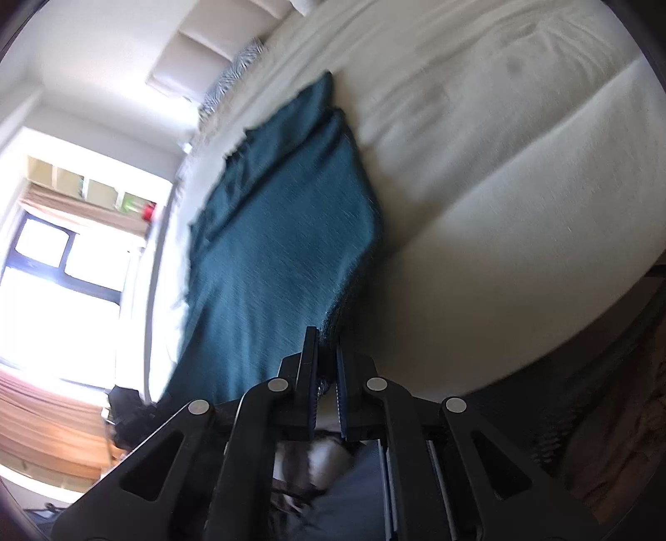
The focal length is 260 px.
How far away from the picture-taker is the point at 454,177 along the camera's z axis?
7.39 inches

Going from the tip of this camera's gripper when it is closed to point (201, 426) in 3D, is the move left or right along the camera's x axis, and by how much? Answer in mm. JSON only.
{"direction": "left", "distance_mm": 38}

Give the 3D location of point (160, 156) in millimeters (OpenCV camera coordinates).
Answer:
(-1746, -1190, 2134)

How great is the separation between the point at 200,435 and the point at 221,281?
16.76 inches

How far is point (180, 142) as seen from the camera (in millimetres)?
2155

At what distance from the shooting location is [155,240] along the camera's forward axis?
6.125 feet

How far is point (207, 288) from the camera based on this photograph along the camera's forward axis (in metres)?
0.49

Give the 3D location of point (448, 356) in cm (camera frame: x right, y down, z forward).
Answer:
(8.8, 6.3, 16.3)

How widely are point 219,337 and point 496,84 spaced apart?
0.52 meters

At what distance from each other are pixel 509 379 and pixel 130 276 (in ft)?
10.43

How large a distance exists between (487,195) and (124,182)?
295.6 cm

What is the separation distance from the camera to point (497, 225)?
0.15 meters

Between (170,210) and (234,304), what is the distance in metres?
2.10

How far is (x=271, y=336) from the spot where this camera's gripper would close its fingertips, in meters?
0.19

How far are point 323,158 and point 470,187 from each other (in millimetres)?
206

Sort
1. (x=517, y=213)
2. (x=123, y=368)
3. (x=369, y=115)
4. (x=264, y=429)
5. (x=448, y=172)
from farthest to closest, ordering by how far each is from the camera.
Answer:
(x=123, y=368) > (x=369, y=115) > (x=448, y=172) > (x=517, y=213) > (x=264, y=429)

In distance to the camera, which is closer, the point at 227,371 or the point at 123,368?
the point at 227,371

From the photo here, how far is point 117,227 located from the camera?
2158mm

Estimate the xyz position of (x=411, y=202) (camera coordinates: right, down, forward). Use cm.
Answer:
(7.7, -5.9, 21.6)

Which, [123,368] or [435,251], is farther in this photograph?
[123,368]

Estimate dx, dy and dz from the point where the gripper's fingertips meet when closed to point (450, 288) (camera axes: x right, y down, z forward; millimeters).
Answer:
(91, -22, 45)

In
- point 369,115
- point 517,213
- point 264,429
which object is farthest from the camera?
point 369,115

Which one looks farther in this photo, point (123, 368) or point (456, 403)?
point (123, 368)

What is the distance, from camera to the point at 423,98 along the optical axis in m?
0.23

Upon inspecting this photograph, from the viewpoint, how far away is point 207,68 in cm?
145.7

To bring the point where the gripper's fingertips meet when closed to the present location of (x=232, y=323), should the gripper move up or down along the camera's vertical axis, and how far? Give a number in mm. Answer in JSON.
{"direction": "down", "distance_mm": 50}

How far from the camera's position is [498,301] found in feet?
0.48
